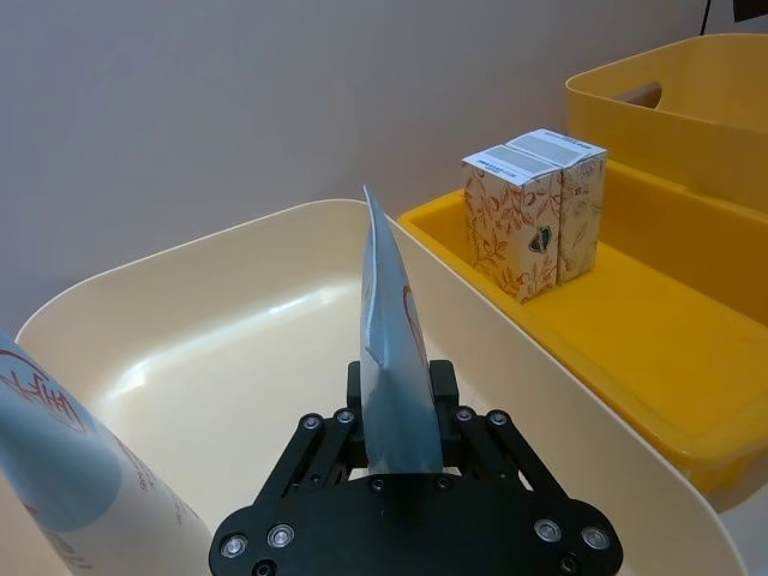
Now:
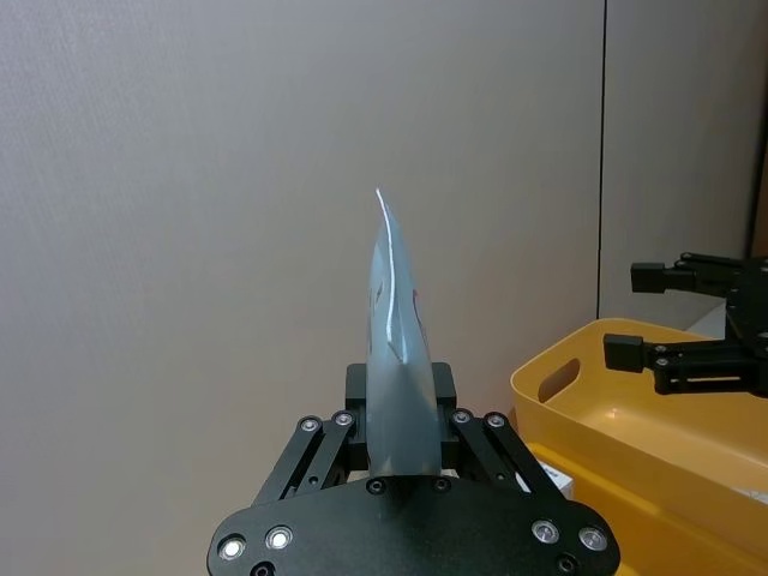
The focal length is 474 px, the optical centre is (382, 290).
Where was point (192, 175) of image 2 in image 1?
out of view
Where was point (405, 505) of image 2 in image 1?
on the gripper
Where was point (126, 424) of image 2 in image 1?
[129, 21]
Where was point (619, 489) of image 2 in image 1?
[666, 181]
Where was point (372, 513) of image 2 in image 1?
on the gripper
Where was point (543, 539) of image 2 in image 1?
on the gripper
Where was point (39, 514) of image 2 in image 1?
[60, 100]
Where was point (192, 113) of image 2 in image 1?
out of view
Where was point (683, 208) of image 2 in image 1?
out of view
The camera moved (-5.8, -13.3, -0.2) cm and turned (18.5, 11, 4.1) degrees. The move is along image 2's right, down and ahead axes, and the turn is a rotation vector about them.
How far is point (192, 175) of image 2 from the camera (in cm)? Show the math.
In image 1: out of view, so can't triangulate
Estimated depth: about 26.7 cm
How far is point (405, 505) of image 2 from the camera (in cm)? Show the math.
In image 1: it moves with the camera, so can't triangulate
Estimated depth: about 11.6 cm
